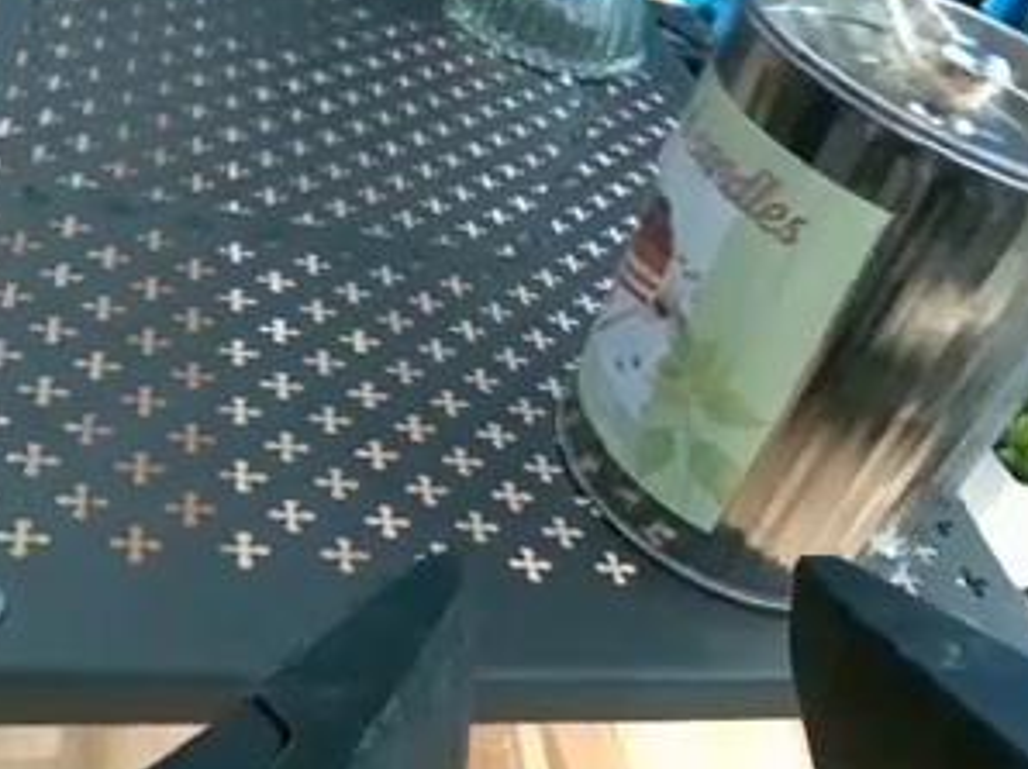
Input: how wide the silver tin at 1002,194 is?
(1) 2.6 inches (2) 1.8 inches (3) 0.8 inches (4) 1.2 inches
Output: (1) 2.6 inches
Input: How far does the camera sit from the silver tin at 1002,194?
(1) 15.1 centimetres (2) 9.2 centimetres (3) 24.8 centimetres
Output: (1) 15.1 centimetres
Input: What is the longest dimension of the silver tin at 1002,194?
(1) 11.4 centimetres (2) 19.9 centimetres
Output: (1) 11.4 centimetres
